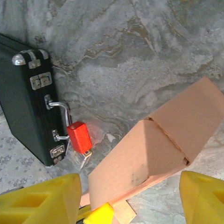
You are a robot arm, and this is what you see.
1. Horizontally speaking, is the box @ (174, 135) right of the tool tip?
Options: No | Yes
Yes
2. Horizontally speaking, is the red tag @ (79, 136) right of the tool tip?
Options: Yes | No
No
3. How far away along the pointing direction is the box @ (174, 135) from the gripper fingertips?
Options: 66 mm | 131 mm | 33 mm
33 mm
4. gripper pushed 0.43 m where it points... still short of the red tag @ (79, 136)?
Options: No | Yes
No
